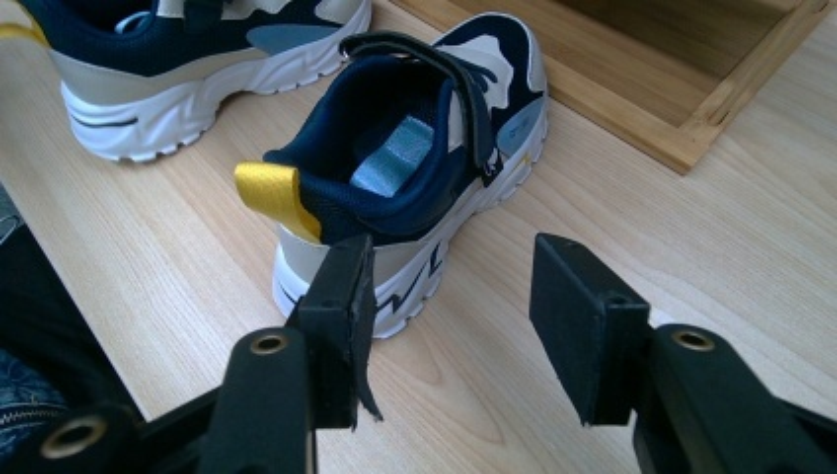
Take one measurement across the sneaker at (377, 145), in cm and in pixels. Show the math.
Physical size ≈ 9.2 cm
Opposite edges: (322, 99), (464, 219)
Apparent size = √((464 - 322)² + (219 - 99)²) = 186 px
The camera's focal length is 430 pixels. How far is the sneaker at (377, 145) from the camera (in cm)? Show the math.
Depth = focal length · physical size / apparent size = 430 · 9.2 / 186 = 21.3 cm
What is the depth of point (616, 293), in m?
0.075
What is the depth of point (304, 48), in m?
0.299
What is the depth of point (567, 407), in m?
0.203
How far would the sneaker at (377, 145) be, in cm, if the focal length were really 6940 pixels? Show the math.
Depth = focal length · physical size / apparent size = 6940 · 9.2 / 186 = 343.3 cm
